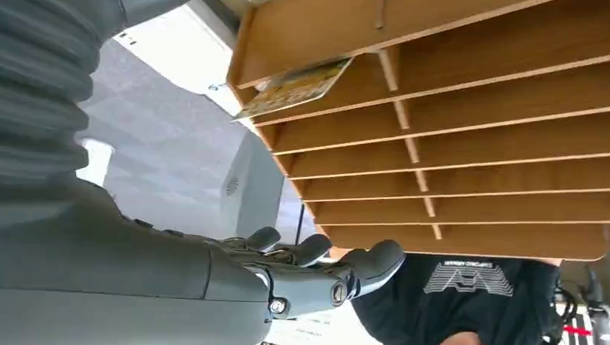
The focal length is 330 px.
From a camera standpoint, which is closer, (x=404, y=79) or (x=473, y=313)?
(x=404, y=79)

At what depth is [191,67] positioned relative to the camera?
26.5 cm

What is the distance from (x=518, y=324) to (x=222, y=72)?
2.898 feet

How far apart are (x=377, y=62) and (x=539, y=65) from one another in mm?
81

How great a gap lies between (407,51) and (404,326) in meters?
0.726

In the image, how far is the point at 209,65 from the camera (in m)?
0.259

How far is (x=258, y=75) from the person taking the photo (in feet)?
0.673

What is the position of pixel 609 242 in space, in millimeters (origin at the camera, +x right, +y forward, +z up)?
(189, 199, -43)

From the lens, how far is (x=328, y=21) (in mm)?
188

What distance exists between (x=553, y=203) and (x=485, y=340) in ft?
2.374

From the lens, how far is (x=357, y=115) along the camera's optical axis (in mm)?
215

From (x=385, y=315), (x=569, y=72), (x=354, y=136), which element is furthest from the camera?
(x=385, y=315)

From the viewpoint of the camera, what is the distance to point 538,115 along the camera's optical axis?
0.156 meters

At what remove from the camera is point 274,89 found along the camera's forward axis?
0.618 ft

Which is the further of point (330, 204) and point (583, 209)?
point (330, 204)

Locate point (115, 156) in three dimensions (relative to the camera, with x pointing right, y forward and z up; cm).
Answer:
(-167.4, 287.6, 14.3)

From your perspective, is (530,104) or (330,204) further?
(330,204)

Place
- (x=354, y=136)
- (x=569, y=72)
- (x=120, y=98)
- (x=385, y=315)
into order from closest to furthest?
(x=569, y=72), (x=354, y=136), (x=385, y=315), (x=120, y=98)

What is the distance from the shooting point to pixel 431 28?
0.147 meters

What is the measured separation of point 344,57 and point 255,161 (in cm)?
128.0

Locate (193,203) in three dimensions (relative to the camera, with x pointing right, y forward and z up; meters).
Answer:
(-1.363, 3.984, -0.383)

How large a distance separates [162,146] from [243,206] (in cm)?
143.4

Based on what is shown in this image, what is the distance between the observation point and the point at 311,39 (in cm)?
19.0
